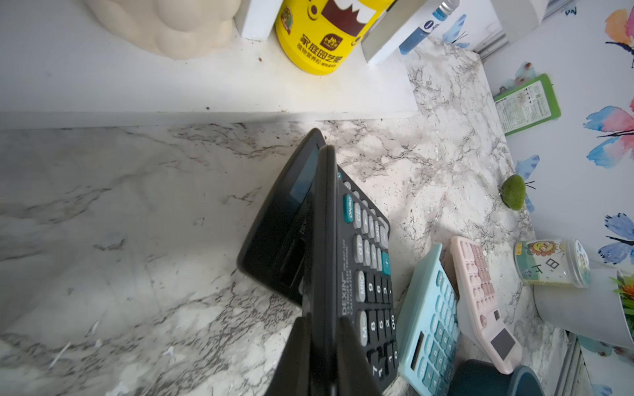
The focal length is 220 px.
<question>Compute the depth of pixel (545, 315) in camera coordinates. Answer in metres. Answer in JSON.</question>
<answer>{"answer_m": 0.454}</answer>
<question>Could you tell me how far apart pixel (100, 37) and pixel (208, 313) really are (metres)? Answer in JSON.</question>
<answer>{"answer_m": 0.175}</answer>
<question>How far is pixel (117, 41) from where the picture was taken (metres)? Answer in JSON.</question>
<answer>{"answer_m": 0.138}</answer>
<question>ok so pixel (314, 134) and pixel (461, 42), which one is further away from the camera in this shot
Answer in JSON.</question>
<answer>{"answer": "pixel (461, 42)"}</answer>
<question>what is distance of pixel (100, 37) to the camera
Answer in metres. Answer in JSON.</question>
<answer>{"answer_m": 0.134}</answer>
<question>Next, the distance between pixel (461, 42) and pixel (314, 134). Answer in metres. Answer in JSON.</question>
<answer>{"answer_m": 0.554}</answer>
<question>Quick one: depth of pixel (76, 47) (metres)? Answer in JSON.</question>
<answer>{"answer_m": 0.127}</answer>
